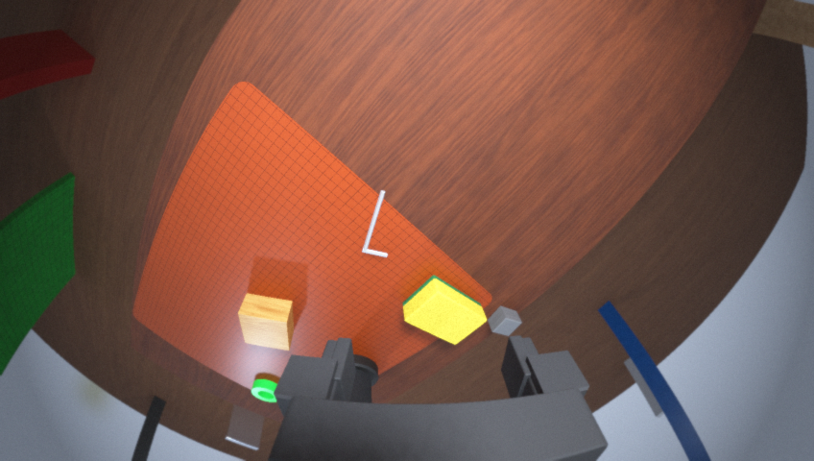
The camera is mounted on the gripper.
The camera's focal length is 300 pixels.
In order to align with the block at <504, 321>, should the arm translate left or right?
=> I'd say right.
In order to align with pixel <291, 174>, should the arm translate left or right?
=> I'd say left.
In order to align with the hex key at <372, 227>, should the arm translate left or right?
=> I'd say left.
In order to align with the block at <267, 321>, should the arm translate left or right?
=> I'd say left.
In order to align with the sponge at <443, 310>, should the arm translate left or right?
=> I'd say right.
